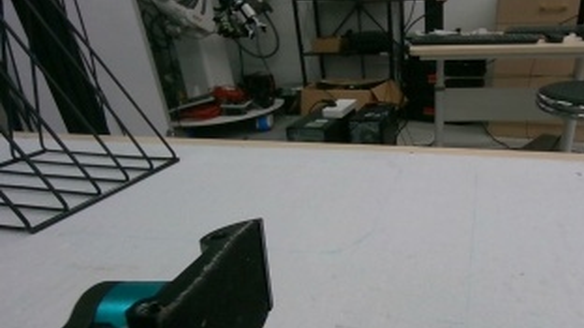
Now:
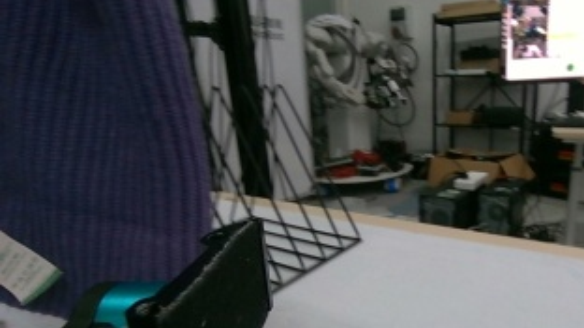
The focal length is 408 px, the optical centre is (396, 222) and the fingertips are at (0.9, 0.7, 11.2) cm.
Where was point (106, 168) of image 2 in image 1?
out of view
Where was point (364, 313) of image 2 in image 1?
[163, 224]
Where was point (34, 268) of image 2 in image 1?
out of view
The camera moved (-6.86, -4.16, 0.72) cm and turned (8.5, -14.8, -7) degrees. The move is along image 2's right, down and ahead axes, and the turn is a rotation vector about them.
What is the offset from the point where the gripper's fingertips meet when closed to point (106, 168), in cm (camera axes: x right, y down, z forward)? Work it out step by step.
Match in image 1: out of view, so can't triangulate
Depth by eye: about 20.4 cm
Right of the camera: about -14.7 cm
Down from the camera: about -2.7 cm
From the fingertips = (right, down, depth) - fingertips = (-14.7, -2.7, 20.4) - (0.9, 0.7, 11.2) = (-15.6, -3.4, 9.2) cm
Would the fingertips close on that exact spot? no
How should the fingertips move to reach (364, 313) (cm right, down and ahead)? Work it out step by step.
Match in image 1: (163, 224)
Lens distortion: small
Without the rotation = (163, 224) rotated by (-8.5, 14.8, 7) degrees = (284, 262)
Shift in x = 284 - 364 = -80 px
Pixels from centre = 284 - 396 = -112 px
Depth = (focal length * move right - pixels from centre * move ahead) / shift = (408 * (-6.86) - (-112) * 0.72) / (-80) = (-2798.88 - (-80.64)) / (-80) = -2718.24 / (-80) = 34.0 cm
Right of the camera = (x - centre x) * depth / focal length = (364 - 396) * 34.0 / 408 = -2.7 cm
Down from the camera = (y - centre y) * depth / focal length = (313 - 222) * 34.0 / 408 = 7.6 cm
From the fingertips = (right, down, depth) - fingertips = (-2.7, 7.6, 34.0) - (0.9, 0.7, 11.2) = (-3.6, 6.9, 22.8) cm
Would the fingertips close on that exact spot? no
